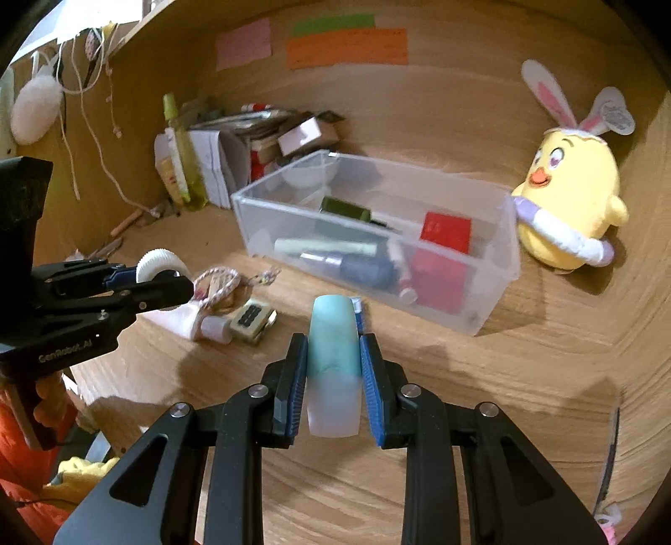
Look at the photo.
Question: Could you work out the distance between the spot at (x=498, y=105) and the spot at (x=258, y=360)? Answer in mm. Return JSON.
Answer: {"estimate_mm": 430}

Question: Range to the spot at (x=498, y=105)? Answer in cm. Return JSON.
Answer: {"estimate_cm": 24.7}

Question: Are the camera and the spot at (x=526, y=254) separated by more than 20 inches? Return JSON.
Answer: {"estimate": false}

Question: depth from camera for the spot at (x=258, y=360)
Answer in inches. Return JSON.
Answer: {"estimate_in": 7.5}

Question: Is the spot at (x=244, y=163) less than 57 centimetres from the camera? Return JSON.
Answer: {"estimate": true}

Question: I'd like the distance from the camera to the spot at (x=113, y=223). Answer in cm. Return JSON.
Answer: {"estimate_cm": 36.9}

